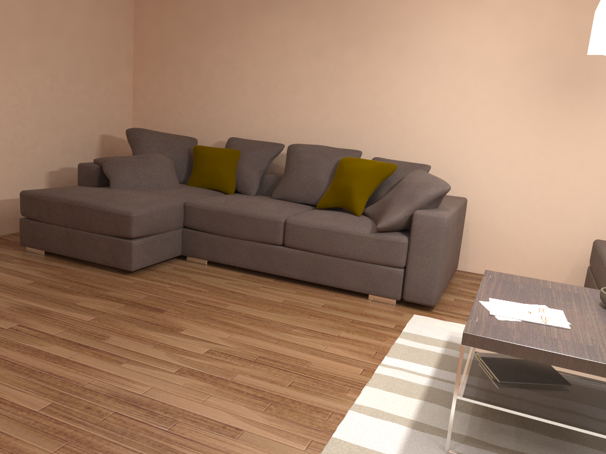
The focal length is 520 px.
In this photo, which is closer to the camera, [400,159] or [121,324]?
[121,324]

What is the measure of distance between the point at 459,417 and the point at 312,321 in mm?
1299

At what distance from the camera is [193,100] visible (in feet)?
20.2

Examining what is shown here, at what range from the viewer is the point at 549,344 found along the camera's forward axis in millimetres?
2091

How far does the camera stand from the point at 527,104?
4.75m

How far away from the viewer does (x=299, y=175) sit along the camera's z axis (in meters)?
4.98

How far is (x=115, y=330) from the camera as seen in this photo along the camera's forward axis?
127 inches

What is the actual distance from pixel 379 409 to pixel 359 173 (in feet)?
7.87

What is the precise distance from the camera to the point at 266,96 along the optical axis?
5.77m

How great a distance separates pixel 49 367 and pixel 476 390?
6.89ft

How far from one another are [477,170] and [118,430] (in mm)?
3963

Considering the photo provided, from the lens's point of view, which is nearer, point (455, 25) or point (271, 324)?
point (271, 324)

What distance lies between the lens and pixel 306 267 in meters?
4.28

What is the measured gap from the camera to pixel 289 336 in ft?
10.9

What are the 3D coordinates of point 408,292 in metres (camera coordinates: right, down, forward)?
(0.80, 0.50, 3.98)

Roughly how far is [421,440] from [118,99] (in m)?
5.40

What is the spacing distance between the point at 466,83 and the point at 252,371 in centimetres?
349

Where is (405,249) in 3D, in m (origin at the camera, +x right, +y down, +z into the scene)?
(0.77, 0.17, 3.94)

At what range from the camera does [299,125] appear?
18.6 feet

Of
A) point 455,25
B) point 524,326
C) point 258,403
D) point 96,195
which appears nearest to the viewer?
point 524,326

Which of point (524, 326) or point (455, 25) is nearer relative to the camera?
point (524, 326)

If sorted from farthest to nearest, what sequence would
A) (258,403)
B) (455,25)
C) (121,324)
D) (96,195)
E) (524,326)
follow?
(455,25) → (96,195) → (121,324) → (258,403) → (524,326)

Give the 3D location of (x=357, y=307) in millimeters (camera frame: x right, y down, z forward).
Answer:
(407, 607, 3945)
